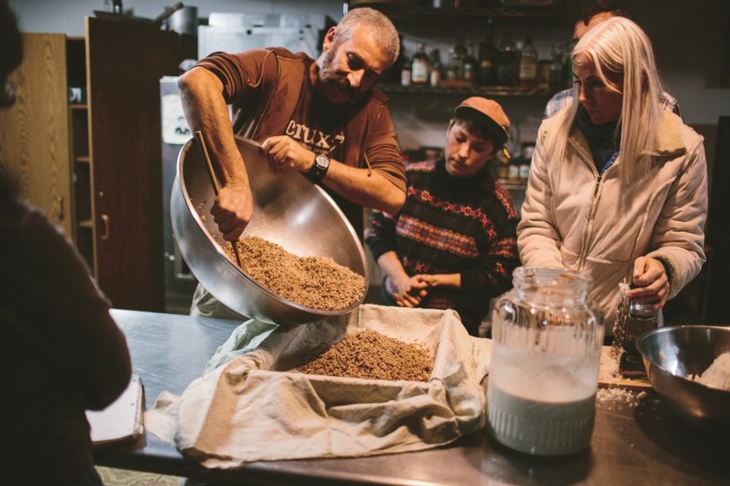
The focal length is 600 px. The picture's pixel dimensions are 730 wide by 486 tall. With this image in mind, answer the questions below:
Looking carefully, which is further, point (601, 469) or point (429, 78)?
point (429, 78)

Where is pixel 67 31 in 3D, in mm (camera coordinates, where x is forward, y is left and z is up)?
(4418, 2191, 1558)

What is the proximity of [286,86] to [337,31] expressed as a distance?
218 millimetres

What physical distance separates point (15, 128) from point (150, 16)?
1401mm

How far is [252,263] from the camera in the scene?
1.40 meters

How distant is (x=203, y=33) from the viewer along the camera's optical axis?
3.70 m

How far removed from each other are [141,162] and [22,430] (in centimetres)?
304

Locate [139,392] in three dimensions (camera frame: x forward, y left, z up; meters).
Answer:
(1.16, 0.43, -0.29)

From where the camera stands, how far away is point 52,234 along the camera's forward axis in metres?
0.73

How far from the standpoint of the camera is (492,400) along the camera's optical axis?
3.39 ft

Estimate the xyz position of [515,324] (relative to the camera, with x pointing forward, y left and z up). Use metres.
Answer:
(0.98, -0.25, -0.13)

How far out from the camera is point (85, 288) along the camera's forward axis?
76cm

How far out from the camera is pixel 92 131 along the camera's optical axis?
10.6 feet

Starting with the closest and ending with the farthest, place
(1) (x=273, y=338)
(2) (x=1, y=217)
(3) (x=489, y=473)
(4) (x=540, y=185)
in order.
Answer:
1. (2) (x=1, y=217)
2. (3) (x=489, y=473)
3. (1) (x=273, y=338)
4. (4) (x=540, y=185)

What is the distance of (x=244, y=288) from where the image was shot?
1125 millimetres

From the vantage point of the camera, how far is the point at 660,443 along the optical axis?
1072 mm

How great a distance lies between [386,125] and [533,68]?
1.89 meters

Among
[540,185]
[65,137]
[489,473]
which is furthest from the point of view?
[65,137]

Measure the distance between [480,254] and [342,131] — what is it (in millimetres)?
687

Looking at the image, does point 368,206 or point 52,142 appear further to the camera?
point 52,142

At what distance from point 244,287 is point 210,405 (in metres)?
0.22

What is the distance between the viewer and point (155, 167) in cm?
373
